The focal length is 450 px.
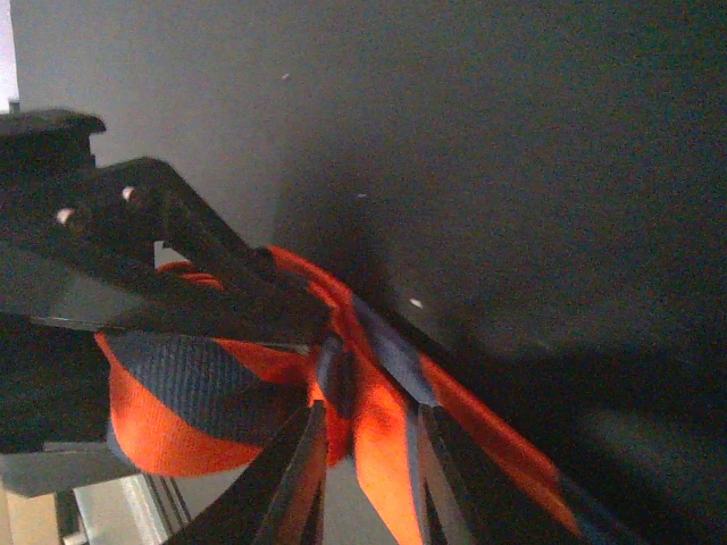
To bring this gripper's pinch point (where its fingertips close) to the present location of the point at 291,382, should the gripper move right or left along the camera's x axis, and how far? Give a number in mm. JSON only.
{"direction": "left", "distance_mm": 21}

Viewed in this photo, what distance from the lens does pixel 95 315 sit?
9.3cm

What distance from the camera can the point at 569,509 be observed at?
0.083 metres

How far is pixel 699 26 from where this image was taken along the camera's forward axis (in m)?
0.062

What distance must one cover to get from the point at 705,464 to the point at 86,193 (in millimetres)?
134

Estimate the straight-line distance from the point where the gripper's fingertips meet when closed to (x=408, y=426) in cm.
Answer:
1.7

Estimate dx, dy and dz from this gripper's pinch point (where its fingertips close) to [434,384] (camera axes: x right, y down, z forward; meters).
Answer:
(0.015, -0.007, 0.009)

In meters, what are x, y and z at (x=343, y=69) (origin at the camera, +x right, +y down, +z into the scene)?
(-0.004, -0.053, 0.116)

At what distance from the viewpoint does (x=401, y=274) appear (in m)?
0.112

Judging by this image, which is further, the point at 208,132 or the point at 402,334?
the point at 208,132

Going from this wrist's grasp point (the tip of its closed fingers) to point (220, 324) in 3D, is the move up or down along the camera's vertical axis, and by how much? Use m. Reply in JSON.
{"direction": "up", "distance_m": 0.022}

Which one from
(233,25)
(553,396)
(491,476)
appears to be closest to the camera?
(491,476)

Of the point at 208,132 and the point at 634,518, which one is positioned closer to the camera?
the point at 634,518

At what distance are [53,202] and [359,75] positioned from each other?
0.253 feet

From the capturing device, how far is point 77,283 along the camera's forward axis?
89 mm

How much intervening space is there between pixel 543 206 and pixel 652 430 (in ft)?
0.140

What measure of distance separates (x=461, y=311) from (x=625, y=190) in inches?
1.61

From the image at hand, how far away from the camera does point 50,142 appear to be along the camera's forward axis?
12.0 centimetres

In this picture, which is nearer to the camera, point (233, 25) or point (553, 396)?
point (553, 396)

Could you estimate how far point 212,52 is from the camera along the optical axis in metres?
0.166

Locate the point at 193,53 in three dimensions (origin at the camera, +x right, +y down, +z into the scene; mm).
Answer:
(-67, -89, 178)

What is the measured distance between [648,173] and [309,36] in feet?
0.313

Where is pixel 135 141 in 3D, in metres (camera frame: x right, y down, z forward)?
(-0.124, -0.074, 0.245)

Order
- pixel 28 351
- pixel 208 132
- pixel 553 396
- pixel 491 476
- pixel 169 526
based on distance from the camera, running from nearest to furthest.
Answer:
1. pixel 491 476
2. pixel 553 396
3. pixel 28 351
4. pixel 208 132
5. pixel 169 526

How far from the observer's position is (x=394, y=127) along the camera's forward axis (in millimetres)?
106

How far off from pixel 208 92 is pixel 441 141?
0.116m

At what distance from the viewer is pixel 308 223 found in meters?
0.137
